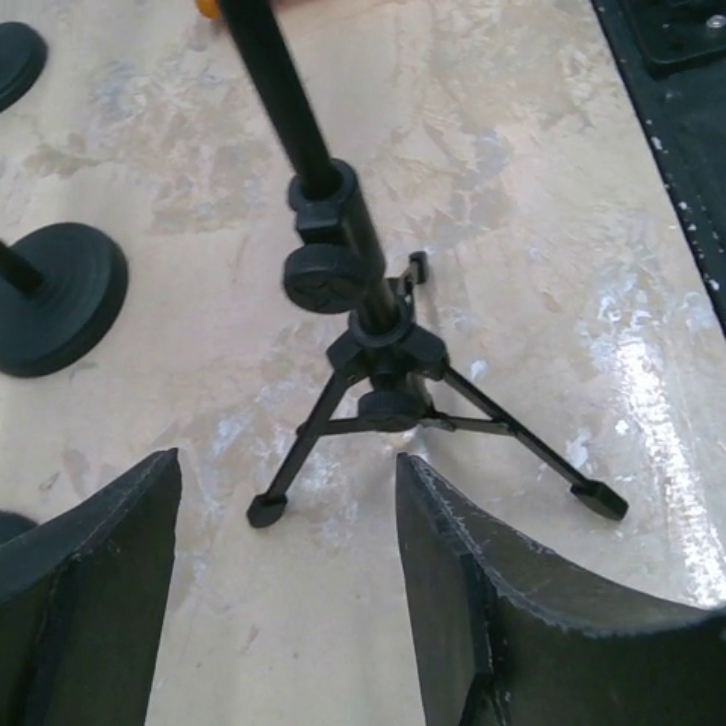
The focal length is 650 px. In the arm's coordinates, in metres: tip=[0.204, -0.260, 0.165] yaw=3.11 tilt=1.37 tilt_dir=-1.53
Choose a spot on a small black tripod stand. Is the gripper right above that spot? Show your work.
Small black tripod stand: at (384, 351)
Going straight down, the gripper lands at: (419, 596)
Error right in the picture: about 0.013 m (measured parallel to the ground, though from here the point appears left of the landing spot)
Error up in the picture: about 0.061 m
Picture right, in the arm's axes = (cos(yaw), sin(yaw)) = (cos(3.11), sin(3.11)) = (-1.000, 0.032)
Picture up, in the arm's axes = (-sin(yaw), cos(yaw)) = (-0.032, -1.000)
Move = error right * picture right + error up * picture up = 0.013 * (-1.000, 0.032) + 0.061 * (-0.032, -1.000) = (-0.015, -0.061) m
Target = tip + move = (0.204, -0.260) + (-0.015, -0.061) = (0.189, -0.321) m
Distance to move = sqrt((-0.015)^2 + (-0.061)^2) = 0.063 m
Lined up (within 0.02 m)? 0.063 >= 0.02, so no
